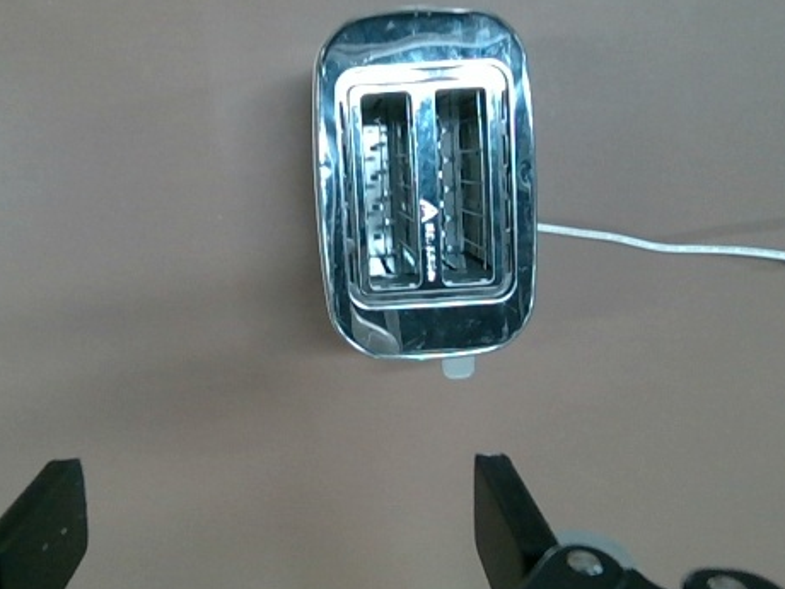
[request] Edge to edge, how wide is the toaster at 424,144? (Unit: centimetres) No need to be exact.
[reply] 15 centimetres
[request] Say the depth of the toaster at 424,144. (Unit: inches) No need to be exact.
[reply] About 18 inches.
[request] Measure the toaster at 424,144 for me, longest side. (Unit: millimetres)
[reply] It's about 248 millimetres long.
